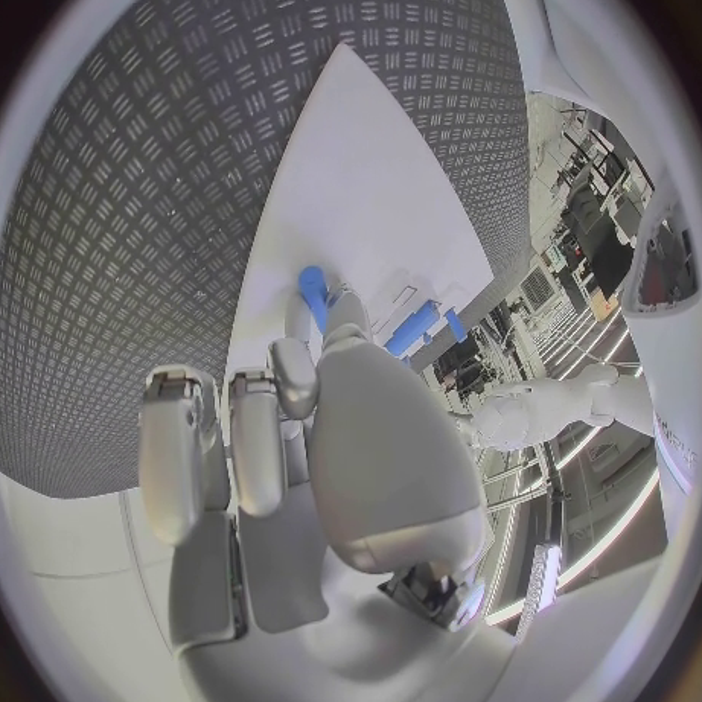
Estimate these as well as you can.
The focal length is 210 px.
- Find which of the spot at pixel [177, 335] and the spot at pixel [235, 151] lies farther from the camera.
- the spot at pixel [177, 335]
- The spot at pixel [221, 311] vs the spot at pixel [186, 259], which is nearer the lens?
- the spot at pixel [186, 259]
- Give me the range from the camera to the spot at pixel [293, 256]. (Unit: m)
- around 0.101 m
- depth check: the spot at pixel [386, 175] vs the spot at pixel [235, 142], which is farther
- the spot at pixel [386, 175]
- I'd like to know the distance between the spot at pixel [177, 335] and the spot at pixel [186, 259]. (Unit: m)
- around 0.047 m
- Find the real distance, not the image one, between the spot at pixel [293, 256] and the spot at pixel [235, 142]. (Unit: m)
- around 0.054 m
- What's the 3D distance the spot at pixel [221, 311] to the spot at pixel [386, 175]? (Unit: m)
- around 0.109 m
